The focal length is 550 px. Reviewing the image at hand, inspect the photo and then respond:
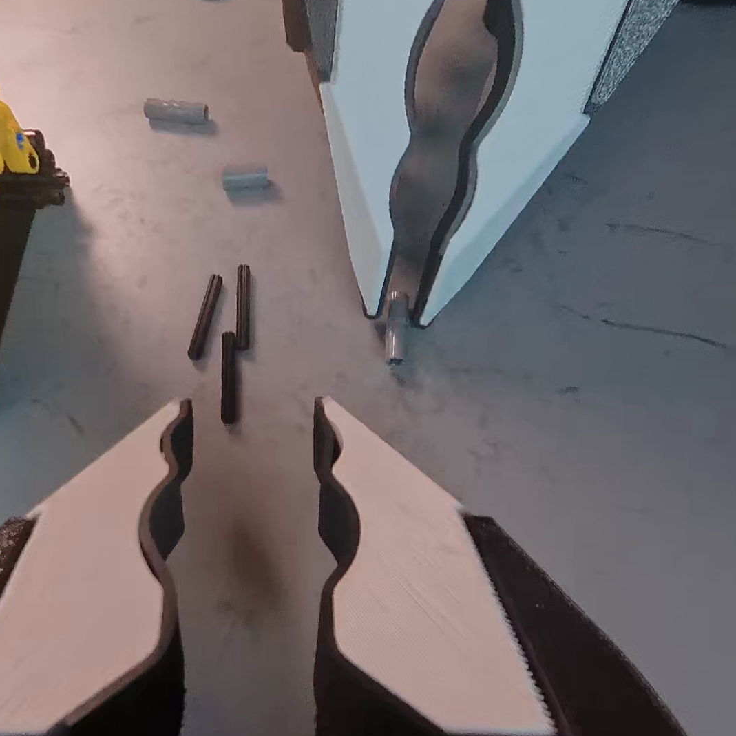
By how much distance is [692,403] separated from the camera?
0.188 metres

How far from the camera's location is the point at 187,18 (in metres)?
0.249

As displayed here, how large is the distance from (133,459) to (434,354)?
11.1 centimetres

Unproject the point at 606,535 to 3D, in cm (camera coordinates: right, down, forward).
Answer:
(6.5, 5.0, 16.7)

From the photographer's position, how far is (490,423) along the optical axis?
0.587ft

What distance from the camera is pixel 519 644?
73mm

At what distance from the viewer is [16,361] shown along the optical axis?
0.172m

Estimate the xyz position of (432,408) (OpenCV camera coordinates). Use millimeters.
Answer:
(18, 15, 180)

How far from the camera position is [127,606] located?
68 mm

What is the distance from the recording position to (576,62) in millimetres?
156

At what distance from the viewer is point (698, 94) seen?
0.245 m

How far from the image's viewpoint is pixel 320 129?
22.7cm

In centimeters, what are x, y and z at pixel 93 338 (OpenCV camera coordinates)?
(-9.5, -0.9, 17.9)
